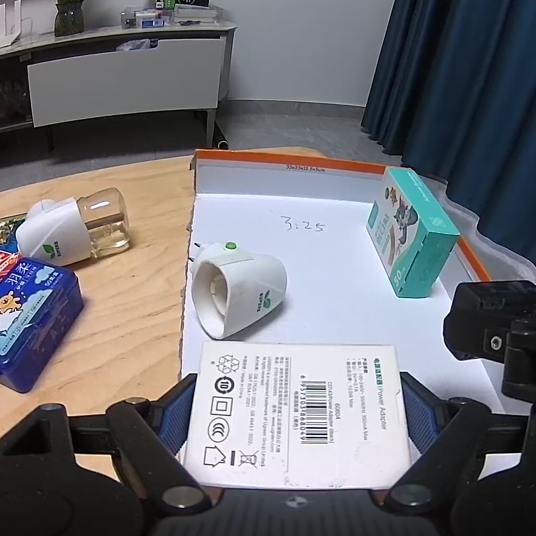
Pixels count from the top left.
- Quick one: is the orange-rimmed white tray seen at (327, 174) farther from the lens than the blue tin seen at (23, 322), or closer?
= farther
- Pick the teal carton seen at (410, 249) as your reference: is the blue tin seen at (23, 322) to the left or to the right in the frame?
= left
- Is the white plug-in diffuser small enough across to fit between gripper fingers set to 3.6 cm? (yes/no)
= no
